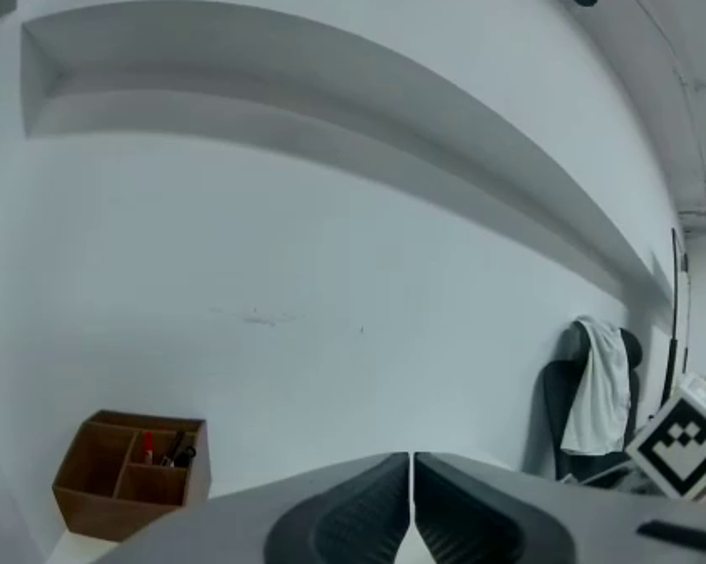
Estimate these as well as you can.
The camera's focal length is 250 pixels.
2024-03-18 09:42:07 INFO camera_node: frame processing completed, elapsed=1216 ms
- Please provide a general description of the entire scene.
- The photo shows a pale wall with a long recess along its upper part, distorted by a wide-angle lens. A brown compartmented box containing a few small items is at the lower left, and a dark chair draped with a light cloth stands at the right near a black-and-white patterned marker. The dark fingers of a gripper are visible at the bottom centre.
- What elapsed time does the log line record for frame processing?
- 1216 ms
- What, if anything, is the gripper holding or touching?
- The gripper does not appear to be holding or touching anything.
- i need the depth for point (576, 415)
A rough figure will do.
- Approximately 49 cm.
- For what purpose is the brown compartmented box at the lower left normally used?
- Organising small items
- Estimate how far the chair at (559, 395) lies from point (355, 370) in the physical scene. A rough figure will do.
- Approximately 64 cm.
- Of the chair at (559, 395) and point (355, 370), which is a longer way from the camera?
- The chair at (559, 395).
